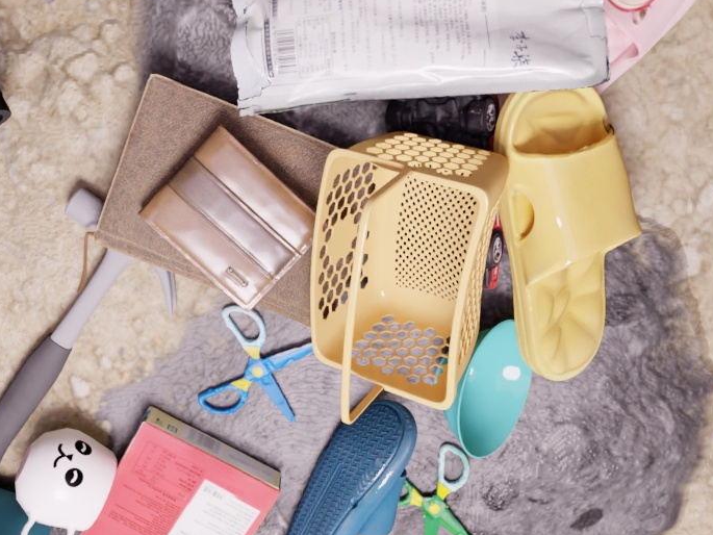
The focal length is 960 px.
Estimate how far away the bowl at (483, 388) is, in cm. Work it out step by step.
Opposite edges: (514, 323), (459, 442)
Physical size parallel to the image plane ≈ 11.4 cm
Apparent size = sqrt((514 - 459)^2 + (442 - 323)^2) = 131 px
Depth = focal length * physical size / apparent size = 960 * 11.4 / 131 = 83.5 cm
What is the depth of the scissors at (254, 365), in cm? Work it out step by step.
Opposite edges: (254, 309), (224, 414)
Physical size parallel to the image plane ≈ 9.9 cm
Apparent size = sqrt((254 - 224)^2 + (414 - 309)^2) = 109 px
Depth = focal length * physical size / apparent size = 960 * 9.9 / 109 = 87.2 cm
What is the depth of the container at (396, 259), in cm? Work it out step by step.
Opposite edges: (404, 132), (350, 423)
Physical size parallel to the image plane ≈ 21.8 cm
Apparent size = sqrt((404 - 350)^2 + (423 - 132)^2) = 296 px
Depth = focal length * physical size / apparent size = 960 * 21.8 / 296 = 70.7 cm
